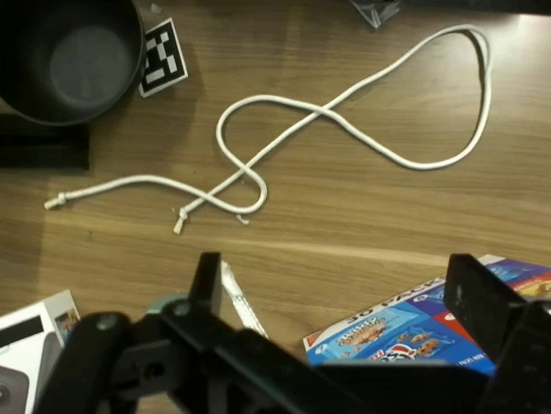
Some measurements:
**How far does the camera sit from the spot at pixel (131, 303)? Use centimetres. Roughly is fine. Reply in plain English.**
Seen from the camera, the spot at pixel (131, 303) lies at a depth of 49 centimetres.

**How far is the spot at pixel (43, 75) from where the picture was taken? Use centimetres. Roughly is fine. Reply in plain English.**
The distance between the lens and the spot at pixel (43, 75) is 48 centimetres.

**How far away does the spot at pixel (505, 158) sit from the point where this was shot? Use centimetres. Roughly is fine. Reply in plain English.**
The range from the camera to the spot at pixel (505, 158) is 49 centimetres.

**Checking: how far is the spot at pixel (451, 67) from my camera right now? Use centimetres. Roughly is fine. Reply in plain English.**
The depth at the spot at pixel (451, 67) is 49 centimetres.

